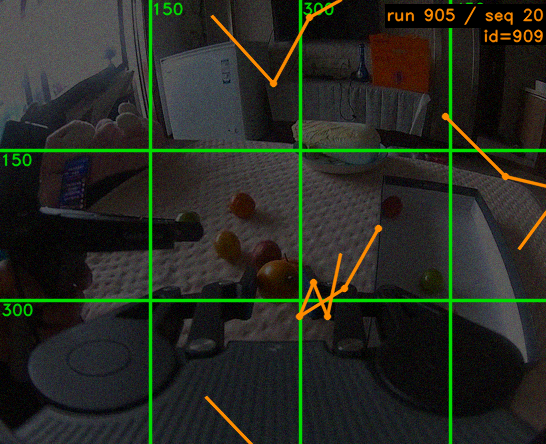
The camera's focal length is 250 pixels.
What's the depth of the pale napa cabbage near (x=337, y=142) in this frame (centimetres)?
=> 48.2 centimeters
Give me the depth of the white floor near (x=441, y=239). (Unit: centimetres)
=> 29.5 centimeters
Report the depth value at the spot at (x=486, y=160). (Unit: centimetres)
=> 171.4 centimeters
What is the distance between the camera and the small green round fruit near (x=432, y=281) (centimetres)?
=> 21.7 centimeters
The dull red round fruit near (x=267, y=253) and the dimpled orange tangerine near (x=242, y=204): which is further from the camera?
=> The dimpled orange tangerine
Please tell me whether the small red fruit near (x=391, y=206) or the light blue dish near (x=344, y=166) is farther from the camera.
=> The light blue dish
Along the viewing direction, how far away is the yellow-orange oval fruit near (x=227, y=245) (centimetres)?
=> 29.6 centimeters
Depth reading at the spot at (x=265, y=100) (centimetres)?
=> 208.4 centimeters
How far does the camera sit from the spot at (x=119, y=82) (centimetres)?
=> 108.1 centimeters
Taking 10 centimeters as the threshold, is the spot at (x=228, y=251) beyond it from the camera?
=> Yes
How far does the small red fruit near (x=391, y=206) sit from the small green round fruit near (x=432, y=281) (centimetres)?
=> 14.4 centimeters
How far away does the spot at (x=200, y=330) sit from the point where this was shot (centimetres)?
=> 6.2 centimeters
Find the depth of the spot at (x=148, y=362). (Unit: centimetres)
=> 4.5 centimeters
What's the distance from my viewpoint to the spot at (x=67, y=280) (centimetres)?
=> 13.5 centimeters
